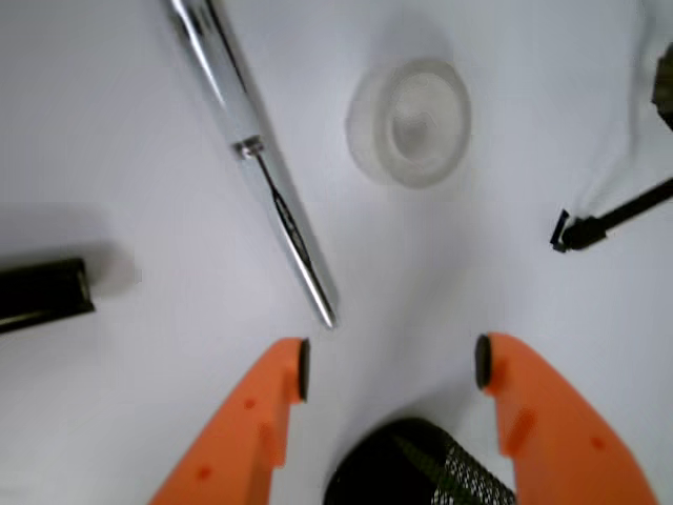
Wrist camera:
Operator: distance from camera to the spot at x=251, y=147?
Robot: 110 mm
Operator: distance from camera to the spot at x=529, y=77?
Robot: 171 mm
Operator: distance from camera to the spot at x=339, y=355?
Robot: 160 mm
Operator: distance from camera to the spot at x=431, y=396?
Robot: 199 mm
